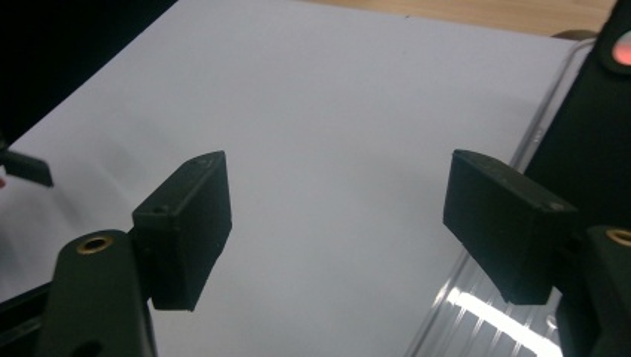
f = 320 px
**Is the distance from the camera to the phone at (596, 112) greater than the distance to the spot at (274, 207)? Reply YES or NO.**
NO.

**Camera-to-spot at (475, 124) range (millimetres)?**
About 249 mm.

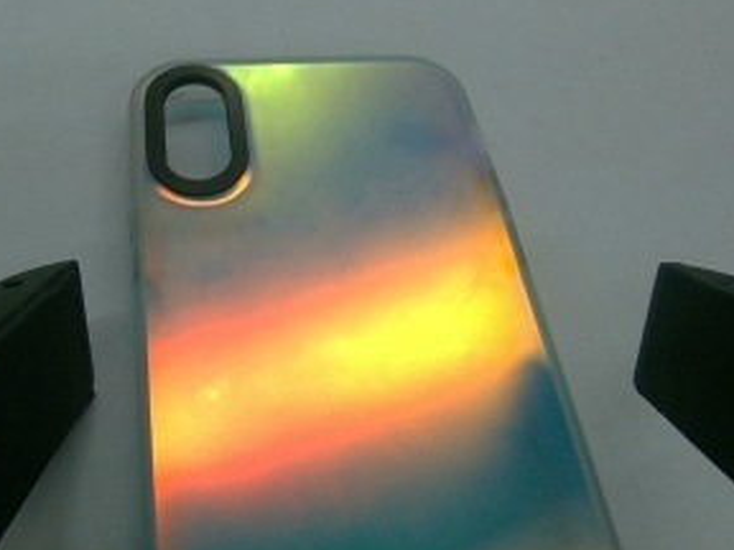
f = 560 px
**Camera-to-spot at (500, 1) range (millimetres)?**
About 167 mm.

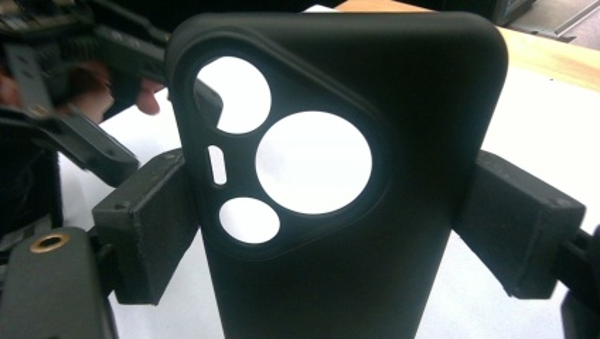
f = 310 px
**Camera-to-spot at (163, 106) range (millimetres)?**
About 450 mm.

